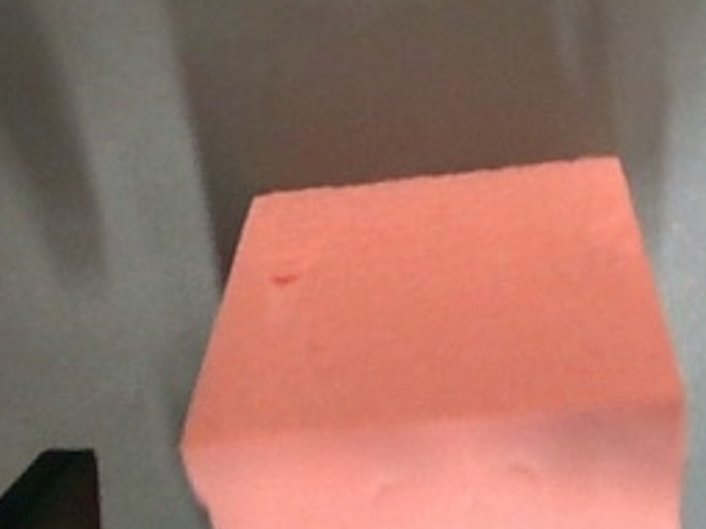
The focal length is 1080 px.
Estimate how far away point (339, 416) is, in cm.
12.1
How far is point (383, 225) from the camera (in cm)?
16.0
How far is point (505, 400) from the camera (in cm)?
12.1
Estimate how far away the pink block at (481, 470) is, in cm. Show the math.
Physical span: about 5.4 cm
Edge pixels: (205, 502), (681, 448)
Span in pixels = sqrt((681 - 205)^2 + (502 - 448)^2) = 479 px
Distance = focal length * physical span / span in pixels = 1080 * 5.4 / 479 = 12.2 cm
